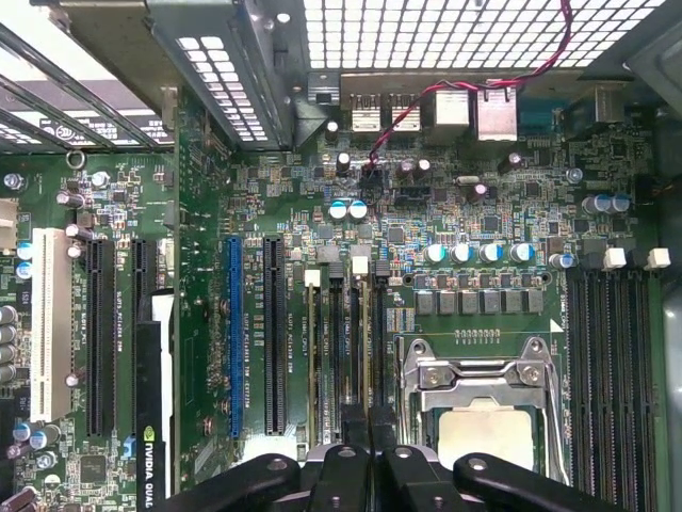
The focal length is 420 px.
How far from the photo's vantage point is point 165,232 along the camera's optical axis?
20.1 cm

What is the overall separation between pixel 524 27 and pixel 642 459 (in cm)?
19.7

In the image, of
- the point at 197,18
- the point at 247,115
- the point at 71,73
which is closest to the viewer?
the point at 197,18

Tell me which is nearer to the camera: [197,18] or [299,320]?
[197,18]

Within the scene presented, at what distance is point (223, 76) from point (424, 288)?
126mm

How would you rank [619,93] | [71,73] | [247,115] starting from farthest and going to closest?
[619,93] → [247,115] → [71,73]

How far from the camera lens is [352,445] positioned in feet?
0.386

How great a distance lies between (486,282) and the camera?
20.0 centimetres

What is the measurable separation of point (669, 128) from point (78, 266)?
28.7 centimetres

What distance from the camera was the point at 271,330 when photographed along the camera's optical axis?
0.197 meters

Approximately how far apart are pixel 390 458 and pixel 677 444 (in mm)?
175

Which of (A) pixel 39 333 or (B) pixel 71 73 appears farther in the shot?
(A) pixel 39 333

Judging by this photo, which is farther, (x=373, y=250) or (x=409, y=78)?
(x=373, y=250)

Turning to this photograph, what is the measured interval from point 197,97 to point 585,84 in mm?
159

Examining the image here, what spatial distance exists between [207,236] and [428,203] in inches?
4.13

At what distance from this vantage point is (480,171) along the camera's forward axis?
20.4cm

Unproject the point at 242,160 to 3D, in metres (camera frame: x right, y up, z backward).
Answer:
(-0.047, 0.049, -0.204)

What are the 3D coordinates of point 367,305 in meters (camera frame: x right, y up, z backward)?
(0.013, -0.020, -0.193)

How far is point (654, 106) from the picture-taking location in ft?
0.665

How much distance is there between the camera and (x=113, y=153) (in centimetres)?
20.3

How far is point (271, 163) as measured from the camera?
204 mm

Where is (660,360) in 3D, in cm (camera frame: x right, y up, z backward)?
(15.4, -4.7, -20.0)

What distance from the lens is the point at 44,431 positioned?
191mm
